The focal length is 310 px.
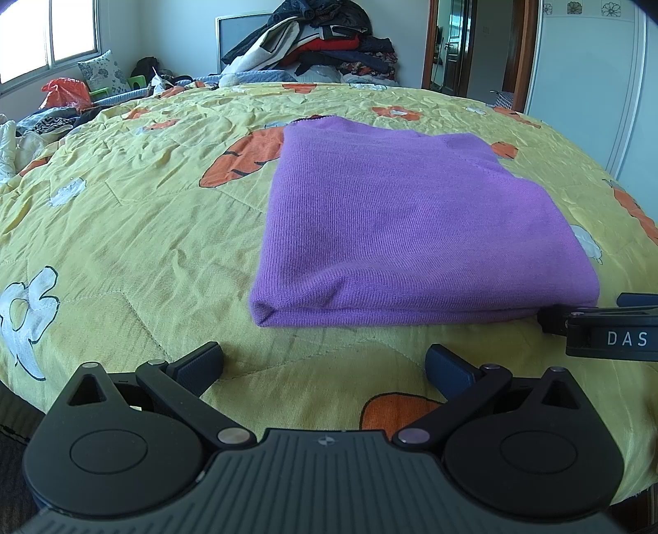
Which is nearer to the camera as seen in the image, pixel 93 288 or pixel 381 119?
pixel 93 288

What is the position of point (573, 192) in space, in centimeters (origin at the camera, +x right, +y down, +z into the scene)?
(33.1, -11.1, 29.9)

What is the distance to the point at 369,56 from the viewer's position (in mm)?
1708

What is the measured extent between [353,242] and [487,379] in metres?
0.109

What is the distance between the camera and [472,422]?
0.061 m

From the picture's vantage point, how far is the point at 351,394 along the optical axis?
13.2 centimetres

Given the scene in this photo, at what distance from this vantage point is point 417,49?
187.4 cm

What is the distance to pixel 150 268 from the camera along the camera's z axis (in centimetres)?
19.0

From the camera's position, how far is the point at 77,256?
19.9cm

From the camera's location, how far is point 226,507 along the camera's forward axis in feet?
0.131

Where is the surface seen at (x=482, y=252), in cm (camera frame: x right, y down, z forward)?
(9.3, -1.3, 16.6)

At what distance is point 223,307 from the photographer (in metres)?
0.168

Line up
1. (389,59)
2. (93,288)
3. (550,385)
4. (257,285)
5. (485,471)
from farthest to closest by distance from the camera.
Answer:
(389,59) > (93,288) > (257,285) > (550,385) > (485,471)

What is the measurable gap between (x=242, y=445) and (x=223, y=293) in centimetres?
12.8

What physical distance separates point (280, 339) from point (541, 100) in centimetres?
159.9

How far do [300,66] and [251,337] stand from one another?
83.16 inches

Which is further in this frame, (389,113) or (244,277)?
(389,113)

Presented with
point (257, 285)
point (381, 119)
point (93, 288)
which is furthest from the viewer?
point (381, 119)

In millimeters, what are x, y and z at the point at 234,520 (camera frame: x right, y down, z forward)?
(-15, 41, 37)

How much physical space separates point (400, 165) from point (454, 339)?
0.487 ft

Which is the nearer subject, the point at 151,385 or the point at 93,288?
the point at 151,385

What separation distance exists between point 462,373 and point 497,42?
4320 mm

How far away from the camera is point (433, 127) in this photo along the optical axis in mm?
438
